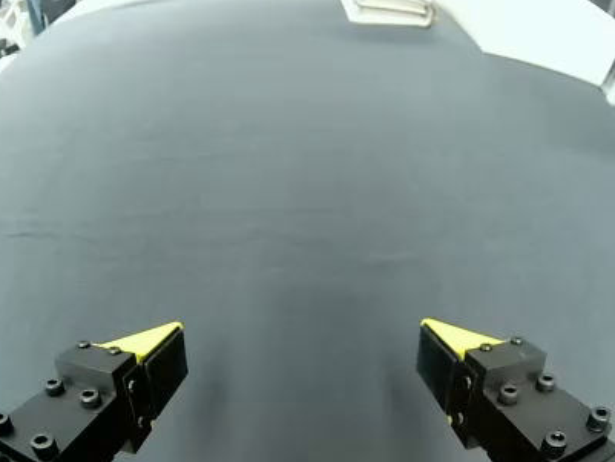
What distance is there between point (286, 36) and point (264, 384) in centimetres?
40.8

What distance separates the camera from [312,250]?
21.1 cm

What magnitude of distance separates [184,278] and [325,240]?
3.76 inches

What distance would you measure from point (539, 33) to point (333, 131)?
417 mm

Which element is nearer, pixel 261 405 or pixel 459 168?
pixel 261 405

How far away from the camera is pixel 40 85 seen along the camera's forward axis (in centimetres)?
34.5

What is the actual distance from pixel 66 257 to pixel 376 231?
0.233 meters

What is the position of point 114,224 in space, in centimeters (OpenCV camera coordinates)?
(-14.7, -0.2, 21.6)

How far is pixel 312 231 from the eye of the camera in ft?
0.717

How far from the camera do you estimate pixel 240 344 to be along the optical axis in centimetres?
17.7

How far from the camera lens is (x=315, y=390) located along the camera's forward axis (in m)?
0.164

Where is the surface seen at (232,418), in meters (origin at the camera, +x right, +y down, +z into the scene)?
(-0.040, 0.103, 0.153)

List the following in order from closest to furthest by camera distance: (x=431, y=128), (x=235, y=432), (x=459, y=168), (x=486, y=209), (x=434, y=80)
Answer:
(x=235, y=432)
(x=486, y=209)
(x=459, y=168)
(x=431, y=128)
(x=434, y=80)

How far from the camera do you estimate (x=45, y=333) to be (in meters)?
0.165

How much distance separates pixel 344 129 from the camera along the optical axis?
27.5 centimetres

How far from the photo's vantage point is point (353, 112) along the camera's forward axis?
288mm

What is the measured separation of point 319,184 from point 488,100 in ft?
0.812

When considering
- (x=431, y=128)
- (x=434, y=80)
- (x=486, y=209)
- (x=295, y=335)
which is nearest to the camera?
(x=295, y=335)

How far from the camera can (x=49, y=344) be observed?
0.532 feet

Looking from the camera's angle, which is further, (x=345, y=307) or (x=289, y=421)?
(x=345, y=307)

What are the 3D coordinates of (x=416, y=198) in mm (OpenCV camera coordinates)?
(82, -24, 236)

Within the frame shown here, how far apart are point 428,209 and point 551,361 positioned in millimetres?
149

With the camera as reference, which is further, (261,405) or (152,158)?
(152,158)
